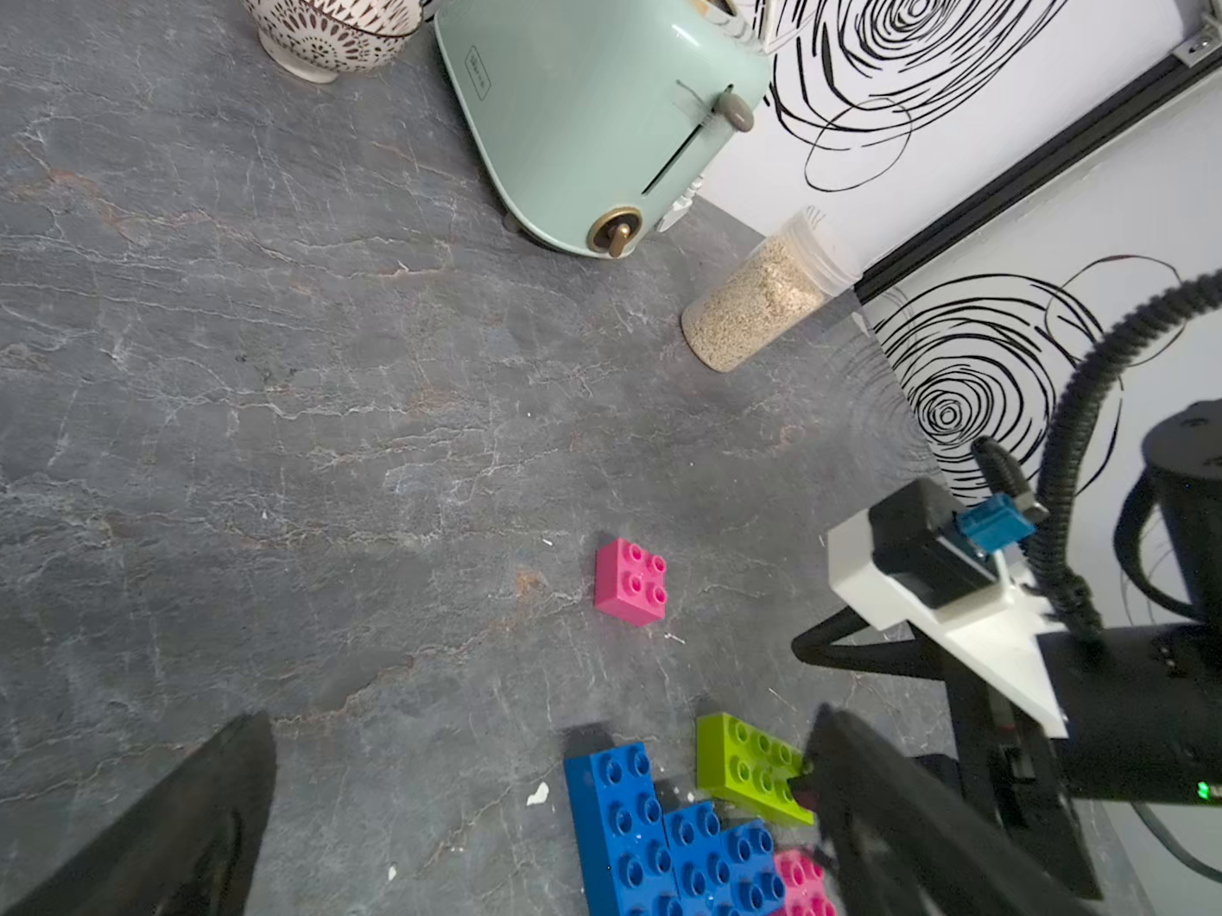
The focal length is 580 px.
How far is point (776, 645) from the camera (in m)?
0.370
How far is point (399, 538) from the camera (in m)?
0.255
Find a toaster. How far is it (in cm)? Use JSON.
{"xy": [576, 94], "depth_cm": 34.3}
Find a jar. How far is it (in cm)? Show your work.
Pixel: (759, 305)
Opposite edges: (741, 263), (792, 326)
Span in pixels = √((792 − 741)² + (326 − 263)²) = 81 px
Real span ≈ 5.9 cm
Distance from the camera = focal length × real span ÷ span in pixels = 580 × 5.9 ÷ 81 = 42.2 cm
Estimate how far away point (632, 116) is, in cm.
33.6
